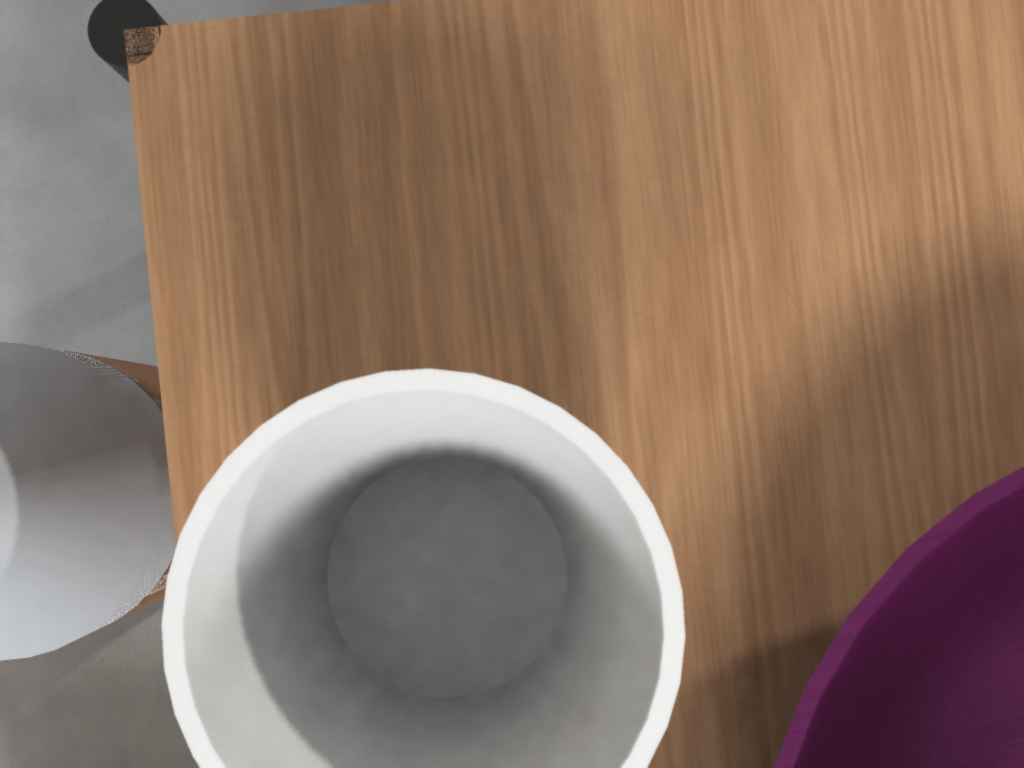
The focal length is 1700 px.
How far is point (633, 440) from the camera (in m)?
0.337
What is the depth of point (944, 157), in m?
0.338
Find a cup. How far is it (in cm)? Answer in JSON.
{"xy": [423, 589], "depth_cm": 33.2}
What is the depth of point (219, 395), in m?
0.337
